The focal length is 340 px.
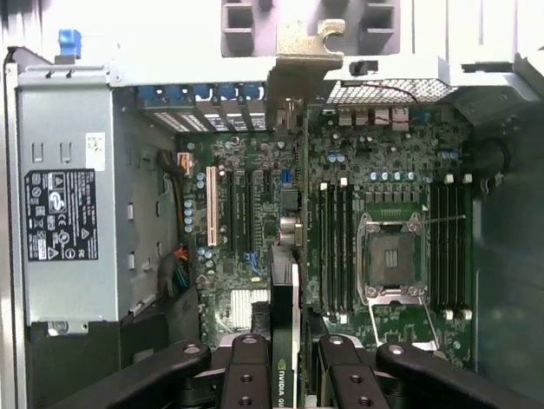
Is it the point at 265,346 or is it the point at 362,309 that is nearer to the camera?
the point at 265,346

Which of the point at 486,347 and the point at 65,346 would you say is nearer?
the point at 65,346

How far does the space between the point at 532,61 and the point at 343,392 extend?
265 millimetres

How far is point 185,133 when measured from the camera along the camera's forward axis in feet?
1.233

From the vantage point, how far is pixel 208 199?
0.367m

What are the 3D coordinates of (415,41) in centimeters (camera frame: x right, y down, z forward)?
(16.8, -19.1, 40.0)

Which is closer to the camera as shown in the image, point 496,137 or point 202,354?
point 202,354

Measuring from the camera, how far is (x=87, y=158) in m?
0.236

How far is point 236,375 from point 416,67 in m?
0.225

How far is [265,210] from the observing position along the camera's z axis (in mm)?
382

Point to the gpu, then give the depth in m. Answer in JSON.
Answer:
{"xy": [283, 366], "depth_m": 0.126}

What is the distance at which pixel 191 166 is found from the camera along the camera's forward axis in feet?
1.196

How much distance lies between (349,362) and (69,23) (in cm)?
47.3

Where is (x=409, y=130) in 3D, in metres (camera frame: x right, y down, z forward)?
(0.152, -0.082, 0.379)

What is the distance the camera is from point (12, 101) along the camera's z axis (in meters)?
0.235

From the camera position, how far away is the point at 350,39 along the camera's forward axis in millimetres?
396

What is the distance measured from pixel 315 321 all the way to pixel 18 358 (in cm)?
23.4

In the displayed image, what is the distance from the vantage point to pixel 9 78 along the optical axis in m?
0.234
